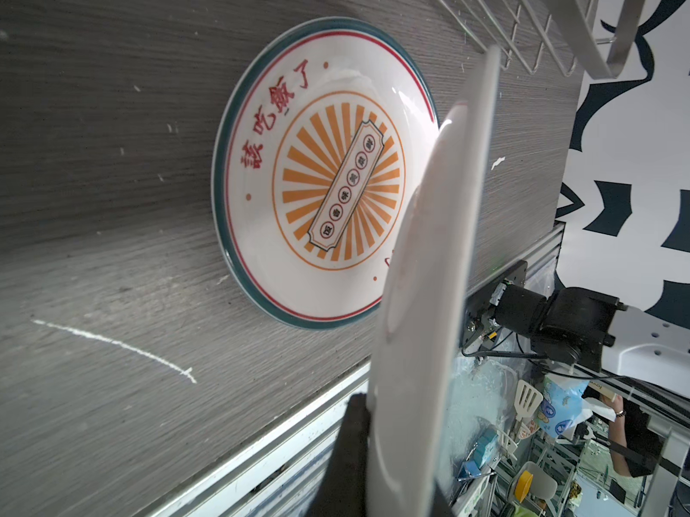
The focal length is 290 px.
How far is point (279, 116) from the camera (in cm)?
15.2
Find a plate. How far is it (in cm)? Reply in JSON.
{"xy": [326, 138], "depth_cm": 17.7}
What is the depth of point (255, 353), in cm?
19.5
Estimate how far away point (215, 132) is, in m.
0.148
